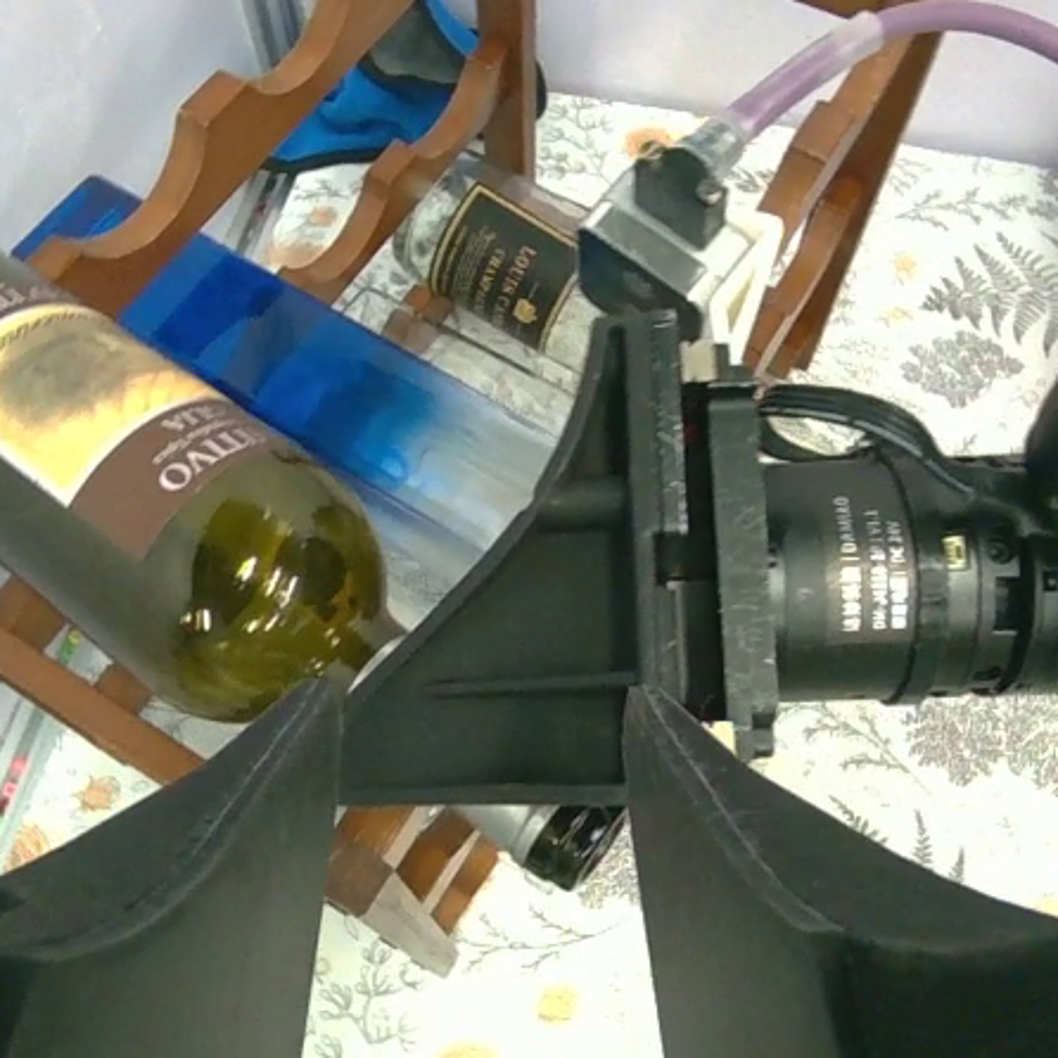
Query: In standard image coordinates, where y grows downward, which of the blue bottle at pixel [416, 437] or the black label at pixel [506, 259] has the smaller y value?
Result: The black label
Query: If pixel rows were numbered from the bottom of the photo upward, which of the blue bottle at pixel [416, 437] or the black label at pixel [506, 259] would sit on a lower-numbered row?
Result: The blue bottle
